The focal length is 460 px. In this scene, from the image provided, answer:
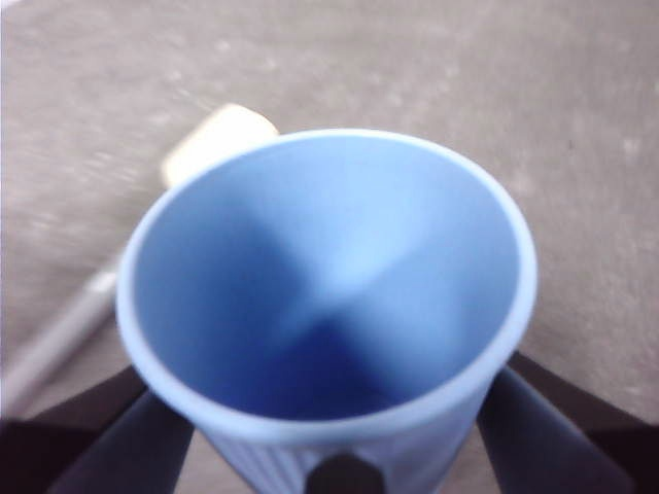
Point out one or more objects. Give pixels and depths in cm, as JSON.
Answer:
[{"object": "blue tumbler", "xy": [331, 308], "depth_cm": 14.4}]

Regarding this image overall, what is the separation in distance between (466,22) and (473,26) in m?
0.01

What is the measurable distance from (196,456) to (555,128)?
322 mm

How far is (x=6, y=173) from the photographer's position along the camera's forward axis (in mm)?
391

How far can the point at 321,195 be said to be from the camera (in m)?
0.12

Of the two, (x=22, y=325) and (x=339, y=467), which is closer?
(x=339, y=467)

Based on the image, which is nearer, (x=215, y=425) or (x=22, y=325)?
(x=215, y=425)

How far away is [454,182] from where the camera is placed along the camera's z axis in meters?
0.10

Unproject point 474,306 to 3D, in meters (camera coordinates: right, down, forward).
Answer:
(0.030, 0.013, 0.103)

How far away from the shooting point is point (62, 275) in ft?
1.00

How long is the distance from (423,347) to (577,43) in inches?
16.06

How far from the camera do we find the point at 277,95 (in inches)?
16.89

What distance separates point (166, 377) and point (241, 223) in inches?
2.12

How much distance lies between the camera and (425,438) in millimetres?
69

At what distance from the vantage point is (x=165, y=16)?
58.4 centimetres

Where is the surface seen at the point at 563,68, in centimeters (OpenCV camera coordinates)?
(19.4, -15.2, 40.0)

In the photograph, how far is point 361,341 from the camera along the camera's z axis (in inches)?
5.86

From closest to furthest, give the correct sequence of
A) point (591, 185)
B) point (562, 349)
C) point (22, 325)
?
point (562, 349) → point (22, 325) → point (591, 185)
